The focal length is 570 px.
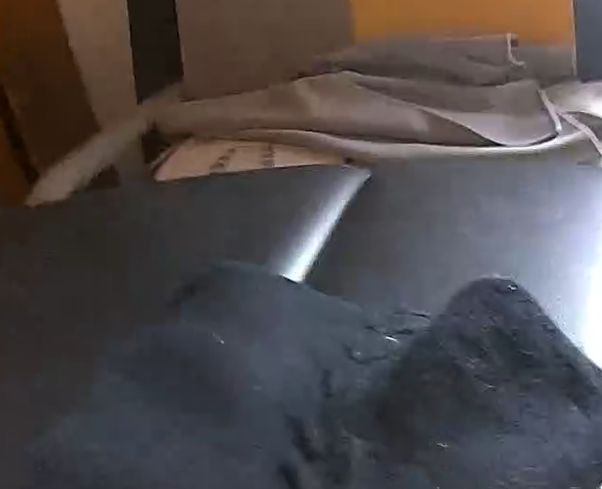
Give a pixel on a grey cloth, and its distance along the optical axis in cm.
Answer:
(417, 105), 81.0 cm

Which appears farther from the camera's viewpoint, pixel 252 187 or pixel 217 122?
pixel 217 122

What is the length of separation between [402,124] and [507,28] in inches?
11.82

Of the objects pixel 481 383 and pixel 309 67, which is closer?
pixel 481 383

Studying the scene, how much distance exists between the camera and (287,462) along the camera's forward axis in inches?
6.39

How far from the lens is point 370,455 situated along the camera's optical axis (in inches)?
6.21

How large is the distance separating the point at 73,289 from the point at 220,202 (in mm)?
157

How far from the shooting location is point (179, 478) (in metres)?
0.159

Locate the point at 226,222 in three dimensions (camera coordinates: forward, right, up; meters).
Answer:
(0.486, -0.064, 0.020)

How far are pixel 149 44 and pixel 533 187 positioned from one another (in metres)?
1.023

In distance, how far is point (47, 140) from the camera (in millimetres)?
1378

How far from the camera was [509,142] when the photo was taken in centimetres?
68.9

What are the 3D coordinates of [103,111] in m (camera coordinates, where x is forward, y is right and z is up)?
(1.572, -0.578, 0.410)

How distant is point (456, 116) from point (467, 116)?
18 mm

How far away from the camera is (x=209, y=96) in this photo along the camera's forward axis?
1.125 m

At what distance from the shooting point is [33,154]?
4.389ft

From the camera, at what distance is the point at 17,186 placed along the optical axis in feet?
4.185

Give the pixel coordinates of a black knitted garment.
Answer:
(335, 436)

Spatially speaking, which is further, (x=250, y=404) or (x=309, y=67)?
(x=309, y=67)
